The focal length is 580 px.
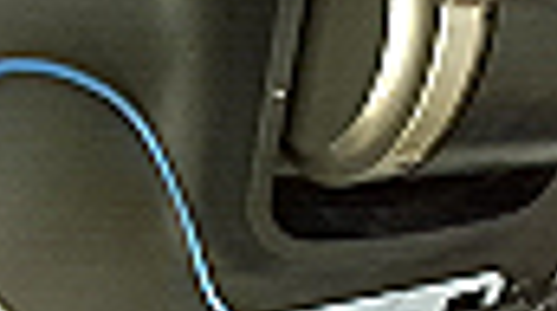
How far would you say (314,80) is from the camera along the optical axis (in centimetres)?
22.5

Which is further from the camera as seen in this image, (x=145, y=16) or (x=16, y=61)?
(x=145, y=16)

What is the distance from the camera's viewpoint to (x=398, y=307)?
0.347m

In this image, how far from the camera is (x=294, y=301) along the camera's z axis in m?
0.306

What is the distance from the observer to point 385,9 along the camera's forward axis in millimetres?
194

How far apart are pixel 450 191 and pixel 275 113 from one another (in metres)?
0.163

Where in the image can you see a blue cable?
(22, 68)

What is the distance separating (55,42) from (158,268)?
0.106m

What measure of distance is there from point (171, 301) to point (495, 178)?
0.217 meters

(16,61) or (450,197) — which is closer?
(16,61)

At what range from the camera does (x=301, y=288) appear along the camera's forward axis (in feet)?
0.999

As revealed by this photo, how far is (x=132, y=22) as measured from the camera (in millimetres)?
227

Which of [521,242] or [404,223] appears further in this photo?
[521,242]

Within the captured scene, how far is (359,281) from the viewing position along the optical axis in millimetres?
325

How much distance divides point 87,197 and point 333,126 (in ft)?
0.336

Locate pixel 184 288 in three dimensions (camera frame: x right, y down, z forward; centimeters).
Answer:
(-4.5, 6.3, 26.9)

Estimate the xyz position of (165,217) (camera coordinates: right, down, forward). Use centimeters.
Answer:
(-5.0, 2.7, 25.4)

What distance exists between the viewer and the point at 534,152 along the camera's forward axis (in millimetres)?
247
